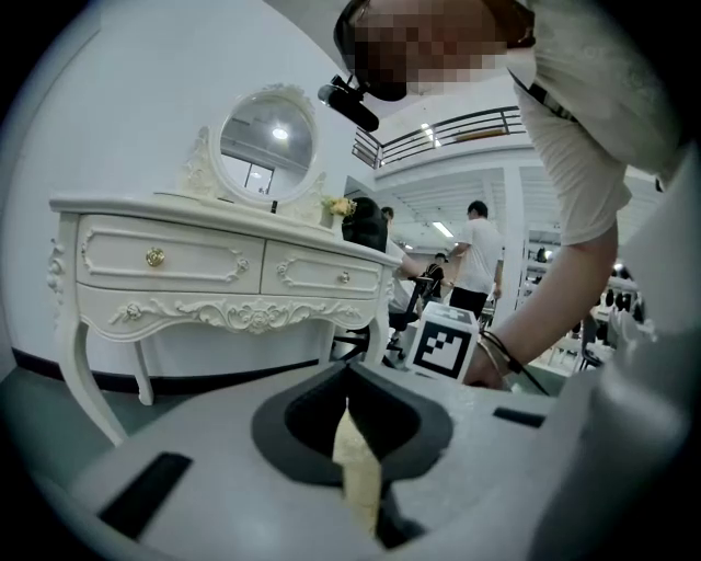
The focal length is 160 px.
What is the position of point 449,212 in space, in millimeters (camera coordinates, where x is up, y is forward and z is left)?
(1834, 3805, -2625)

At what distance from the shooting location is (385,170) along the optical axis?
9.985 ft

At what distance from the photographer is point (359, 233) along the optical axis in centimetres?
92.4

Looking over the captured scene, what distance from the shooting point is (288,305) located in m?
0.385

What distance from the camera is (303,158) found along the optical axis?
2.476 ft

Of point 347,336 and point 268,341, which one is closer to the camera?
point 268,341

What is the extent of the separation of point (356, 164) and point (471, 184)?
2.292 meters

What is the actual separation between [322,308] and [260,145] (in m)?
0.848

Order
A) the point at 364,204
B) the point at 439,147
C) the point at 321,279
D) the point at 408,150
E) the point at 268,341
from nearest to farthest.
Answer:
the point at 321,279 → the point at 268,341 → the point at 364,204 → the point at 439,147 → the point at 408,150

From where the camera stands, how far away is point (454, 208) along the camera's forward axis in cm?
359.0

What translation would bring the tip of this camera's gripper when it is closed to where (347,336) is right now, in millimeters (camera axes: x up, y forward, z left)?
(-439, 1301, 31)

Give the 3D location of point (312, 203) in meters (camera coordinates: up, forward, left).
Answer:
(0.399, 0.788, 0.193)

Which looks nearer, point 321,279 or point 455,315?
point 455,315

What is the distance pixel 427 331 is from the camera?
0.170 metres

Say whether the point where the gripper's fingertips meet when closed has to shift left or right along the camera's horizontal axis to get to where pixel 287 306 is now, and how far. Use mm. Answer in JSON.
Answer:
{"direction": "left", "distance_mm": 160}

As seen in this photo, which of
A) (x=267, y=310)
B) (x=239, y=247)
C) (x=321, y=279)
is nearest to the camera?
(x=239, y=247)

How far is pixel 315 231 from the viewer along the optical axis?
695mm

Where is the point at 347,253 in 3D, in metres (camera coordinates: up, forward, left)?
(0.076, 0.451, 0.007)

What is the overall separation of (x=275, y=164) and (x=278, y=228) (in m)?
0.630

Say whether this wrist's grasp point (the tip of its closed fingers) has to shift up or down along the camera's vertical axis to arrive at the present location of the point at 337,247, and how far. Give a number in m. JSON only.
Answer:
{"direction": "up", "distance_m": 0.142}

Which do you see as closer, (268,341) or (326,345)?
(268,341)

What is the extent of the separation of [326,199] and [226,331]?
82.6 centimetres

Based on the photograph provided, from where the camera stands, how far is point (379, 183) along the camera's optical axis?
10.598ft

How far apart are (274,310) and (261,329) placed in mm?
54

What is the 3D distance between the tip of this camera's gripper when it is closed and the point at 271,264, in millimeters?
316

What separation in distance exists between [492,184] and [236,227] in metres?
3.542

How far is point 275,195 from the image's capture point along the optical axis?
2.154ft
